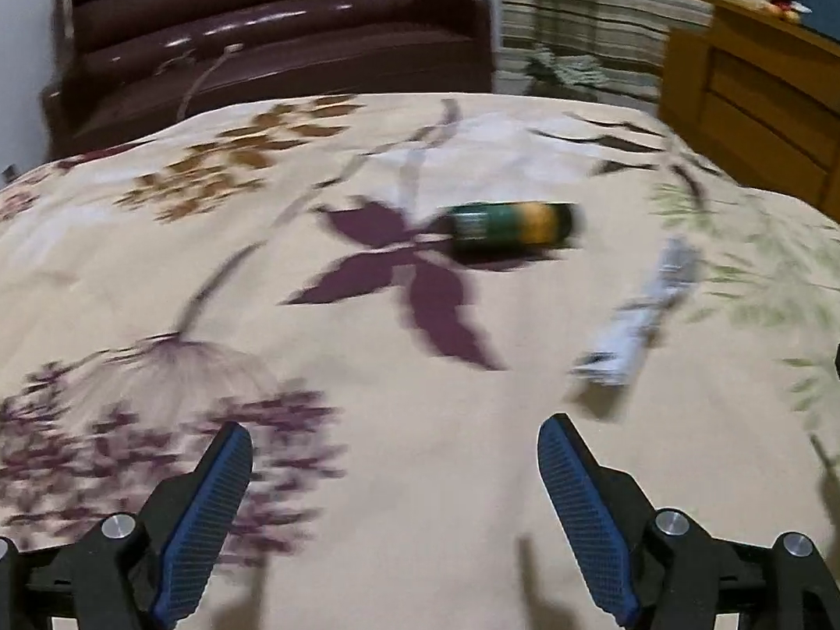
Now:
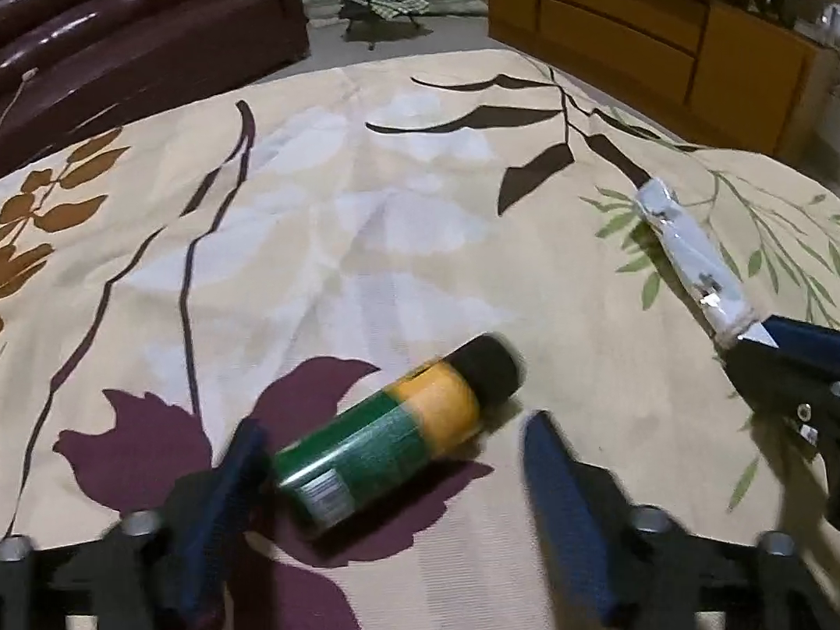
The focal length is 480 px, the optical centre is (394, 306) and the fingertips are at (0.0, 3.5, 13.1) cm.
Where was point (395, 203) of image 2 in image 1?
[535, 159]
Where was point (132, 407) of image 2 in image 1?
[366, 206]
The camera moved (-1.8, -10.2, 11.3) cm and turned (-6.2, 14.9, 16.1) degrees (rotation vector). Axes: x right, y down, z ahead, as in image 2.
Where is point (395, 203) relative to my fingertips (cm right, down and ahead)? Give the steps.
Same point in image 1: (535, 159)
Lens distortion: too large to triangulate
Depth ~ 18.6 cm
Right of the camera = (x - centre x) * depth / focal length = (395 - 394) * 18.6 / 480 = 0.0 cm
Down from the camera = (y - centre y) * depth / focal length = (203 - 306) * 18.6 / 480 = -4.0 cm
From the fingertips = (right, down, depth) - fingertips = (0.0, -4.0, 18.6) - (0.0, 3.5, 13.1) = (0.0, -7.5, 5.5) cm
Would the fingertips close on that exact spot? no
